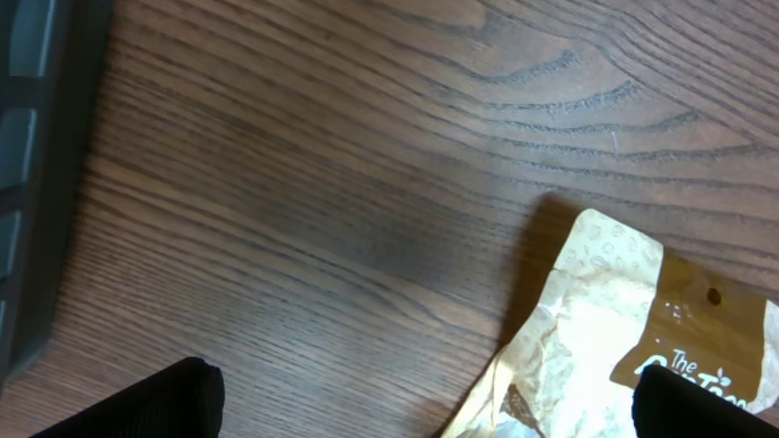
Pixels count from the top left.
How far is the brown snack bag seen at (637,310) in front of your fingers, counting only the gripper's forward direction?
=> 7.0 cm
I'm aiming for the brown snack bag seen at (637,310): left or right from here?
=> right
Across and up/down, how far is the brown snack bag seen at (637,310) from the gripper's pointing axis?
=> right 8.6 cm / down 3.2 cm
